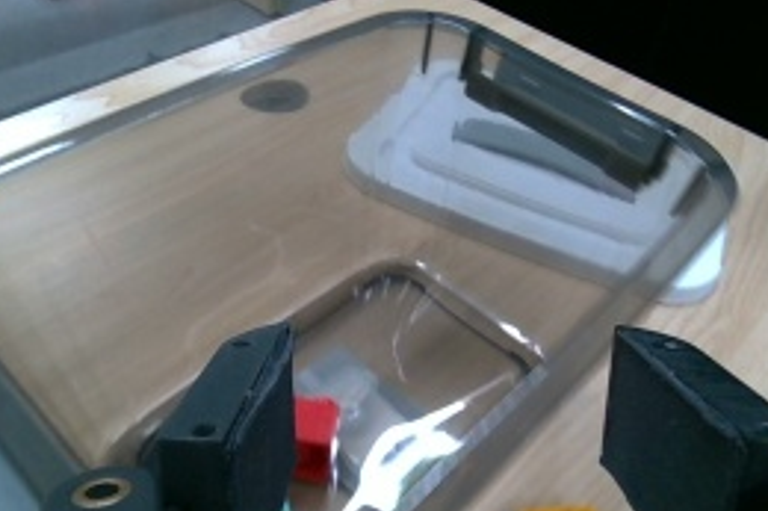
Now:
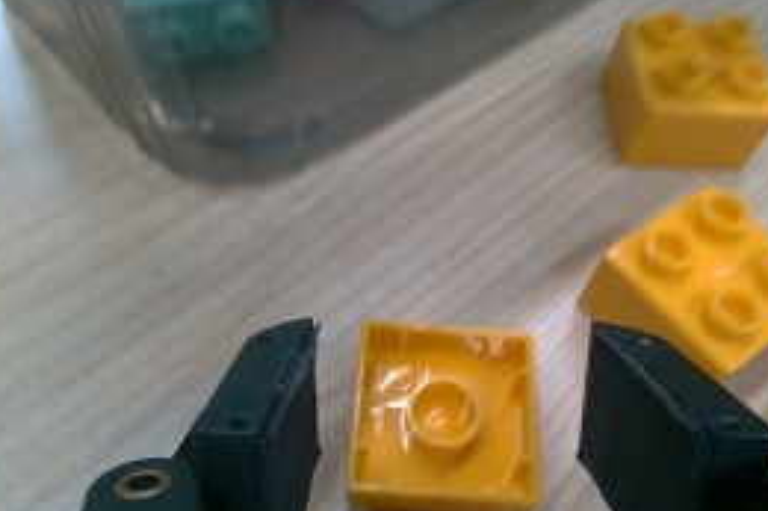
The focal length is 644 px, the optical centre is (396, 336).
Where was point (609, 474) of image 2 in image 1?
on the gripper
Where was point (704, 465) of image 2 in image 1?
on the gripper
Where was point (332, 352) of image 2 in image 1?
out of view
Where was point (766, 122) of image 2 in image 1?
out of view
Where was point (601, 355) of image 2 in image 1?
on the gripper
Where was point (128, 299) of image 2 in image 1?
out of view
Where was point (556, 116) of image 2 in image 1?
out of view
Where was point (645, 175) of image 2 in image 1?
out of view
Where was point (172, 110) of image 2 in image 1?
out of view
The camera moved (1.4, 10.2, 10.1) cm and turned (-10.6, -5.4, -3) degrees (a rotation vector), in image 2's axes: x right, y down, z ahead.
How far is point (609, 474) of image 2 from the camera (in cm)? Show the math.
In image 1: it moves with the camera, so can't triangulate
Depth ≈ 8.9 cm
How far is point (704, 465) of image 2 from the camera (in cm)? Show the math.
In image 1: it moves with the camera, so can't triangulate
Depth ≈ 6.8 cm
